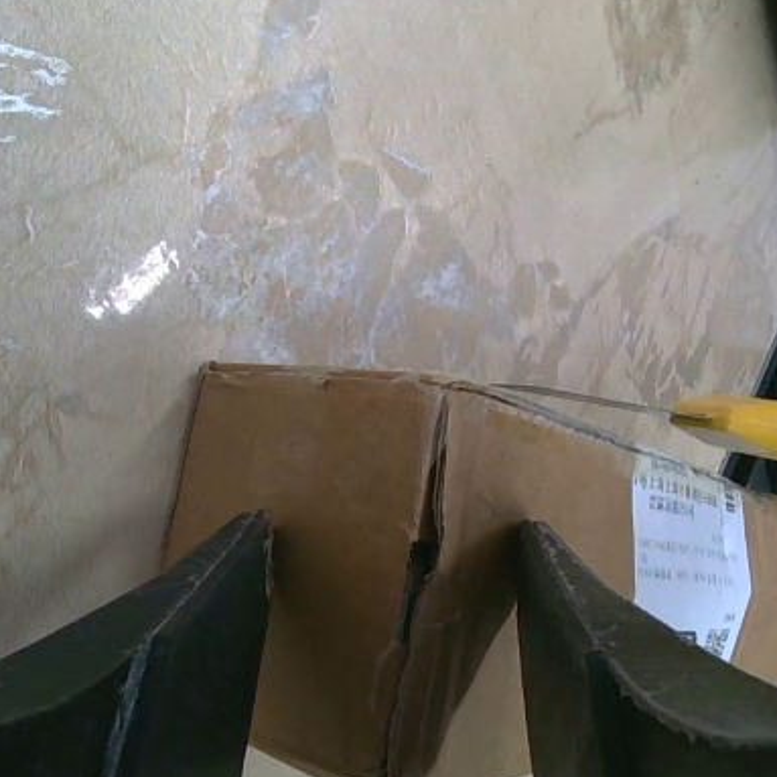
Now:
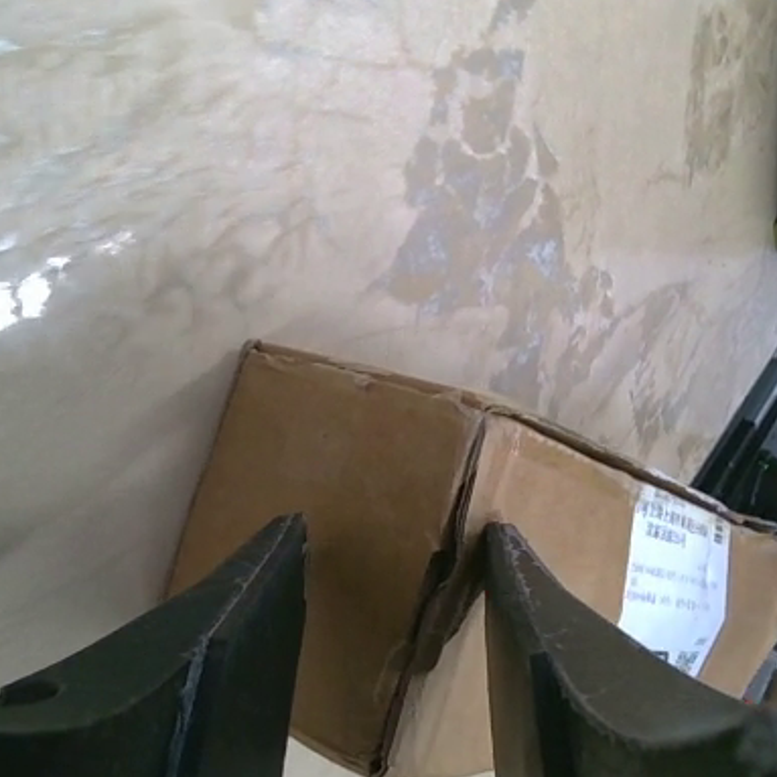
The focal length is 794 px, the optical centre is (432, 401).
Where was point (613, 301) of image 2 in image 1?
[567, 287]
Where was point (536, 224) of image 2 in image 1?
[418, 256]
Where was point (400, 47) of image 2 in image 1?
[118, 148]
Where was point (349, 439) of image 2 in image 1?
moved
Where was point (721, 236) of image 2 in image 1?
[705, 148]
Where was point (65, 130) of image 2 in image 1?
out of view
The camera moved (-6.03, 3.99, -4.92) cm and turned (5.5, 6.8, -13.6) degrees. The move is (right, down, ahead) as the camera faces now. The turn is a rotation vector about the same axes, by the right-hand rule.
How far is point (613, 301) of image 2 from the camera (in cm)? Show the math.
Match in image 1: (567, 287)
Lens distortion: small
Corrected for the turn = (567, 287) rotated by (-5.5, -6.8, 13.6) degrees = (485, 387)
Shift in x = 485 − 613 = -128 px
Pixels from centre = 485 − 432 = 53 px
Depth = (focal length × move right − pixels from centre × move ahead) / shift = (794 × (-6.03) − 53 × (-4.92)) / (-128) = (-4787.82 − (-260.76)) / (-128) = -4527.06 / (-128) = 35.4 cm
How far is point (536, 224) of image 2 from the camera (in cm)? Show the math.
Match in image 1: (418, 256)
Lens distortion: small
Corrected for the turn = (418, 256) rotated by (-5.5, -6.8, 13.6) degrees = (350, 322)
Shift in x = 350 − 536 = -186 px
Pixels from centre = 350 − 432 = -82 px
Depth = (focal length × move right − pixels from centre × move ahead) / shift = (794 × (-6.03) − (-82) × (-4.92)) / (-186) = (-4787.82 − 403.44) / (-186) = -5191.26 / (-186) = 27.9 cm
